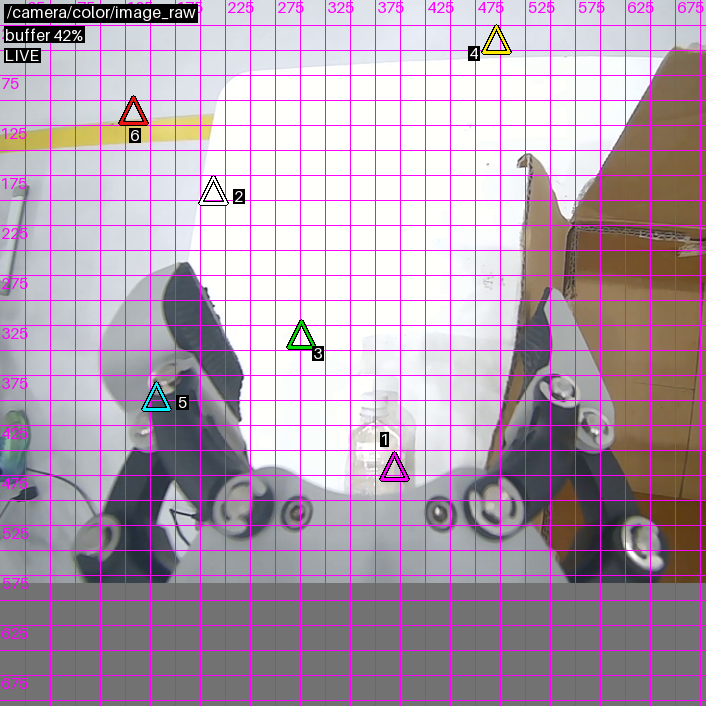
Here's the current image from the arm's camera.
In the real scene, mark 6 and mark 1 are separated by 64.5 inches, point to point.
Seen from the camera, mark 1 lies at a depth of 13.6 inches.
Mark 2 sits 19.0 inches from the camera.
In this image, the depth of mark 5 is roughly 3.0 inches.
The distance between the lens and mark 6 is 52.8 inches.
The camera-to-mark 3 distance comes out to 16.9 inches.
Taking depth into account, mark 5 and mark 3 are 14.0 inches apart.
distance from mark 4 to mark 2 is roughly 42.0 inches
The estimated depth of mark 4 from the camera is 39.2 inches.
